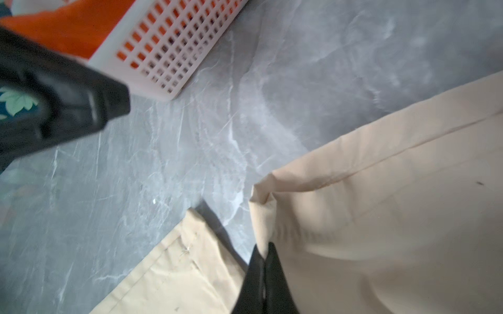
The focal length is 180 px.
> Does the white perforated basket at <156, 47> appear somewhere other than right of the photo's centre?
Yes
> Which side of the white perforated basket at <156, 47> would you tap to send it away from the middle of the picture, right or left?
Right
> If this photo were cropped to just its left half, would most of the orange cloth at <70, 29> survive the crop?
Yes
